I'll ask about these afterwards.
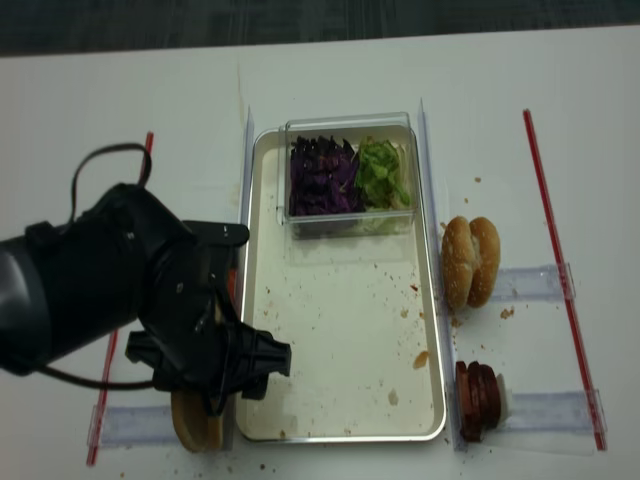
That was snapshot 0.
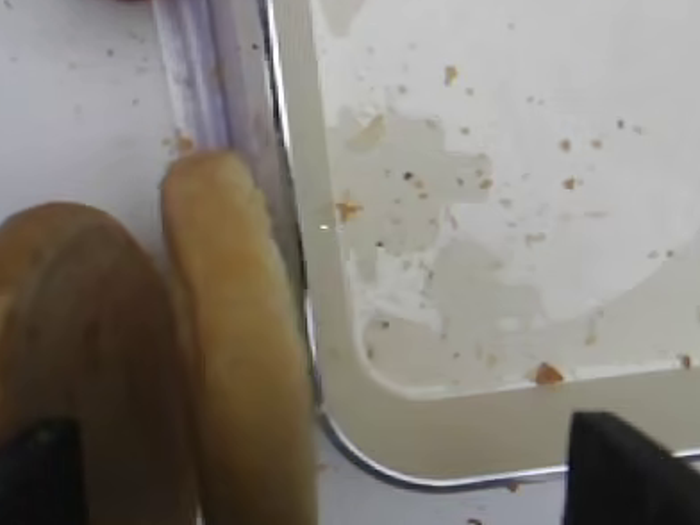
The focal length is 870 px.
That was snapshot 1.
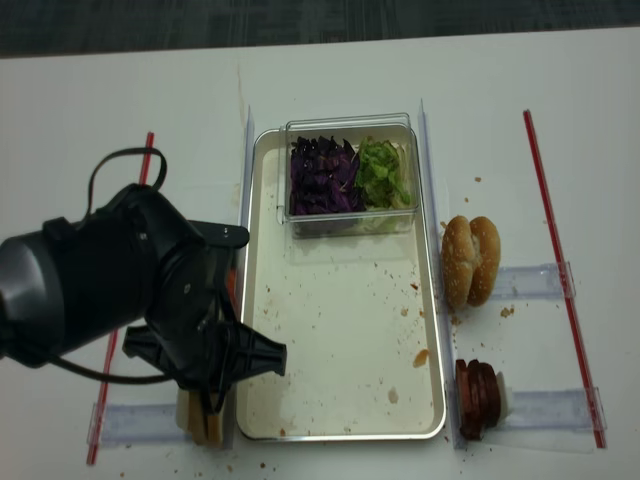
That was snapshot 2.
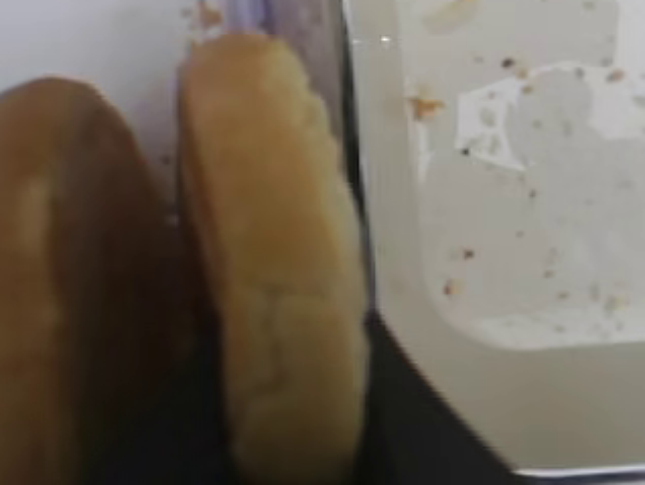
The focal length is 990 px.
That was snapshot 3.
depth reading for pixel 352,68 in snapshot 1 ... 7.4 inches.
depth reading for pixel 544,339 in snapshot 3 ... 7.4 inches.
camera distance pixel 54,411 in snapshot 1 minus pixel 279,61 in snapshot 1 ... -2.4 inches.
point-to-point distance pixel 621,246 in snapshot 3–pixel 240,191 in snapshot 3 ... 4.2 inches.
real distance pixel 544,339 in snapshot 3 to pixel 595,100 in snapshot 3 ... 1.8 inches.
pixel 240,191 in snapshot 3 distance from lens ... 3.6 inches.
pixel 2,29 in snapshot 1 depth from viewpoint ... 7.2 inches.
